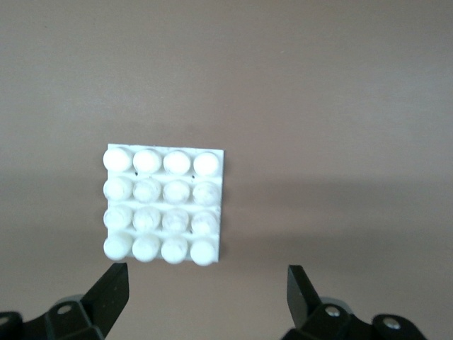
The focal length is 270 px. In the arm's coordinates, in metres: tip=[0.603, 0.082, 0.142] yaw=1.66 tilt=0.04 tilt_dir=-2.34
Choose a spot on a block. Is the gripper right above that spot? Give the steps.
Block: pixel (163, 190)
Going straight down, the gripper lands at: (220, 213)
Gap right in the picture ~ -0.063 m
Gap up in the picture ~ 0.027 m
Picture right, in the arm's axes = (cos(yaw), sin(yaw)) = (cos(1.66), sin(1.66)) = (-0.089, 0.996)
Picture up, in the arm's axes = (-sin(yaw), cos(yaw)) = (-0.996, -0.089)
Move = gap right * picture right + gap up * picture up = -0.063 * (-0.089, 0.996) + 0.027 * (-0.996, -0.089) = (-0.021, -0.065) m
New position = tip + move = (0.603, 0.082) + (-0.021, -0.065) = (0.582, 0.017) m
Distance to move = sqrt((-0.021)**2 + (-0.065)**2) = 0.068 m
Lined up (within 0.02 m)? 0.068 >= 0.02, so no
